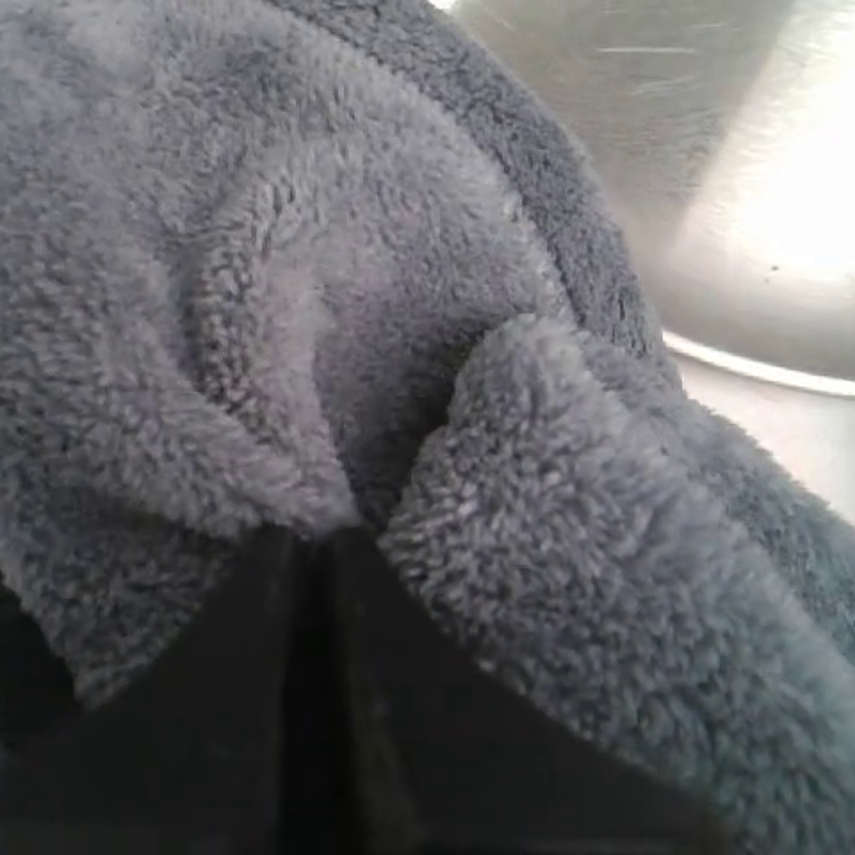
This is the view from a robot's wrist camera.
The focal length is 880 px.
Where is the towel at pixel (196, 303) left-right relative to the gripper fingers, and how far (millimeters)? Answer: left by 16 mm
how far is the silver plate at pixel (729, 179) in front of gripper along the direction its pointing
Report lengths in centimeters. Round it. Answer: approx. 8 cm
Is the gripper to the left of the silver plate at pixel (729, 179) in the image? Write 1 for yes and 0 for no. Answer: 1
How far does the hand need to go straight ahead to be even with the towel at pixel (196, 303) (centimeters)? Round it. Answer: approx. 2 cm
